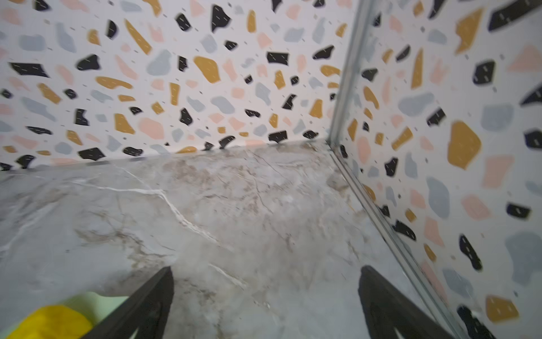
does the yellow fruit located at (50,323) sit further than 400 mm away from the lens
No.
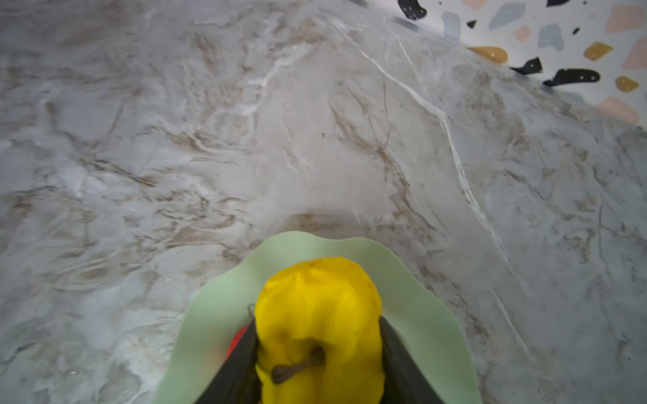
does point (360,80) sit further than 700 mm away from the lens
No.
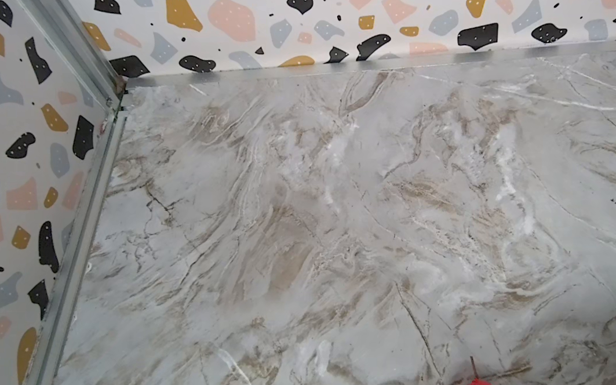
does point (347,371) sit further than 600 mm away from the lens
No.
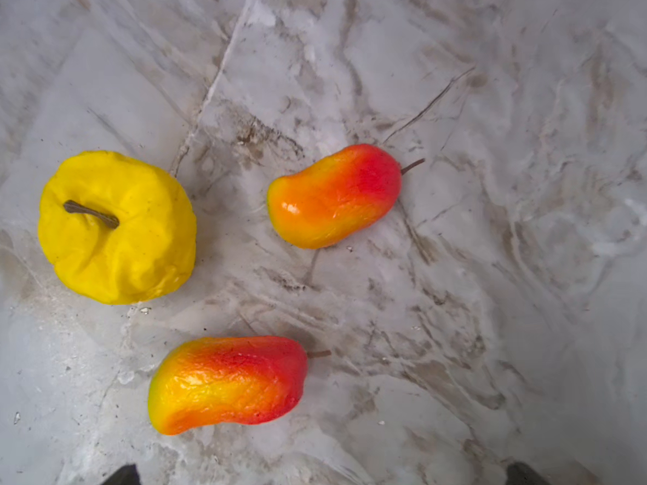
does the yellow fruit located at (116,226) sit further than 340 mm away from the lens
No.
